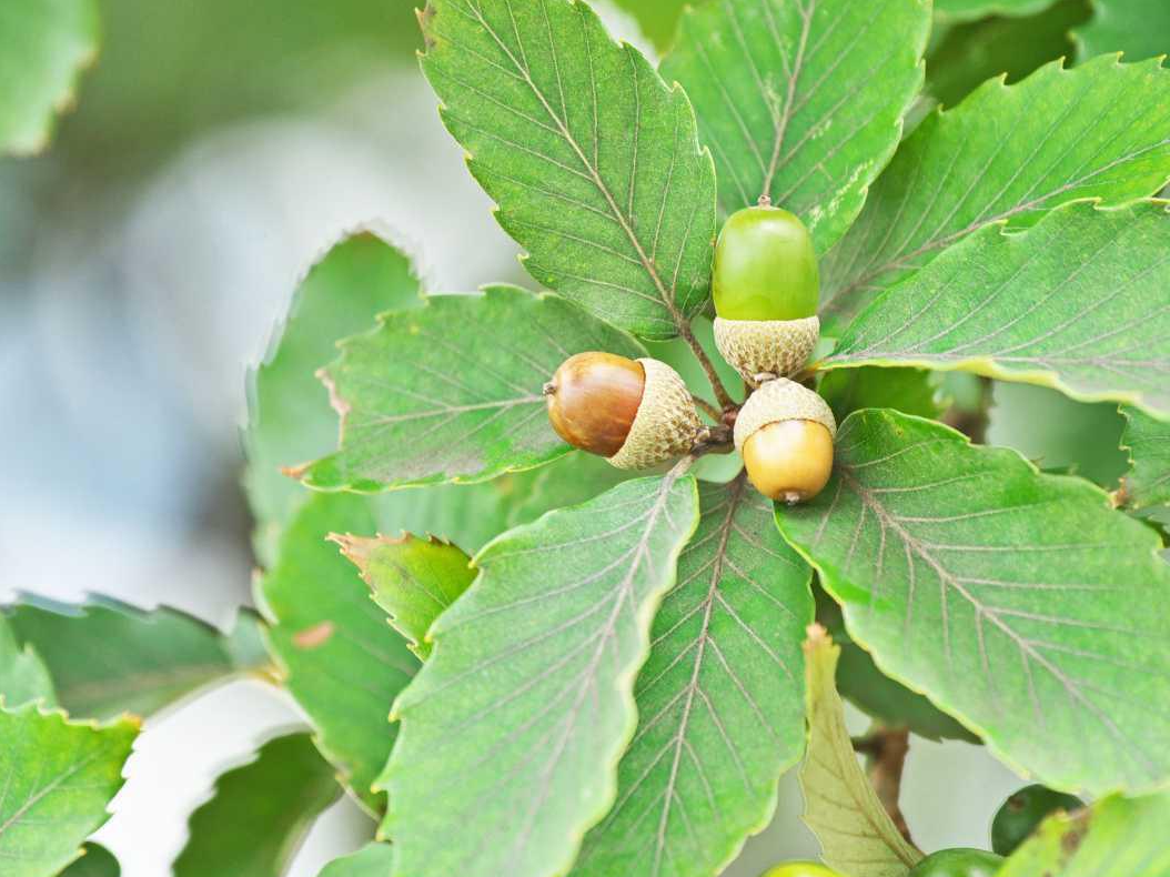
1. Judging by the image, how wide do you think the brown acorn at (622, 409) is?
1.4 centimetres
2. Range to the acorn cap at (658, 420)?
31.7 centimetres
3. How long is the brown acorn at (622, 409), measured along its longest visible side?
2.2 centimetres
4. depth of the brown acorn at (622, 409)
31.6 centimetres
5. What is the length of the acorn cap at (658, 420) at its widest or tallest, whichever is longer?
1.4 centimetres
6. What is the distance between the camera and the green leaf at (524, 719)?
28.2 centimetres
